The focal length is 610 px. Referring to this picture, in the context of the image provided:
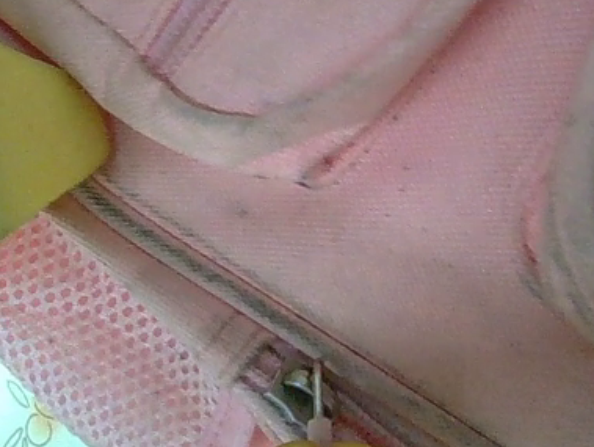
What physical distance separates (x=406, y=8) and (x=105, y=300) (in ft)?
0.271

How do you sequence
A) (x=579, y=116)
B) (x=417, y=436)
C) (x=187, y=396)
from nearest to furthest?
(x=579, y=116) < (x=417, y=436) < (x=187, y=396)

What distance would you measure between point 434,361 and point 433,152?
0.114 feet

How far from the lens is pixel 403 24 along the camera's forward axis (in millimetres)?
85

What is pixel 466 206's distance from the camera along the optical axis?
90 mm

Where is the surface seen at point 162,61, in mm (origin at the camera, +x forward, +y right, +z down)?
(101, -22, -26)

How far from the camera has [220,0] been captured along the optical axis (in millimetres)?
97

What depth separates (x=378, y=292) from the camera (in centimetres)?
10.1

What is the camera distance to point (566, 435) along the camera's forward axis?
9.4cm

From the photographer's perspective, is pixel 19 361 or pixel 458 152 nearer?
pixel 458 152

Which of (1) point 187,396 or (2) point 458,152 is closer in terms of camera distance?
(2) point 458,152

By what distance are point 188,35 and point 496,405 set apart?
78mm

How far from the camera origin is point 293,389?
10.4cm

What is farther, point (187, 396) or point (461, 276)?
point (187, 396)

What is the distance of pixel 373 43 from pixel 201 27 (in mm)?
29

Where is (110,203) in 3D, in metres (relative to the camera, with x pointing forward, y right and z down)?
(0.113, -0.034, -0.004)

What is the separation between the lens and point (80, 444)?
0.183m

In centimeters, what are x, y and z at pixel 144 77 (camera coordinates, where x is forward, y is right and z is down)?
(10.1, -2.5, -2.4)

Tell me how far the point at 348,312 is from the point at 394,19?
0.156ft

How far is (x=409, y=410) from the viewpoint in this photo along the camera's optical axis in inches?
4.06

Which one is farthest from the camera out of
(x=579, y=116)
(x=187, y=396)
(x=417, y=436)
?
(x=187, y=396)

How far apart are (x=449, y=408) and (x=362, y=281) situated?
26mm

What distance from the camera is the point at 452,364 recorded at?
3.90 inches
